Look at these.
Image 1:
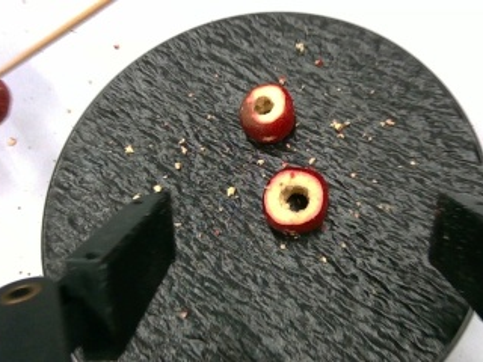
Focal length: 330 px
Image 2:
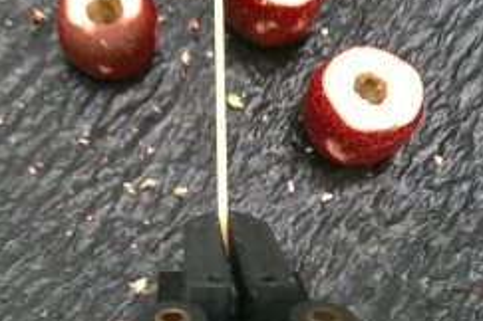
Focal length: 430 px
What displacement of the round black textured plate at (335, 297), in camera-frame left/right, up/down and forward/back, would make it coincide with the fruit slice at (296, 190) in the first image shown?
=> Left 1.6 centimetres, up 4.6 centimetres, forward 0.5 centimetres
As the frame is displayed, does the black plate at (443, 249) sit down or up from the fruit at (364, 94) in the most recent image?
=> Down
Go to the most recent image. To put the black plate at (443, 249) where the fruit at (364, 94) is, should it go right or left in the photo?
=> Left
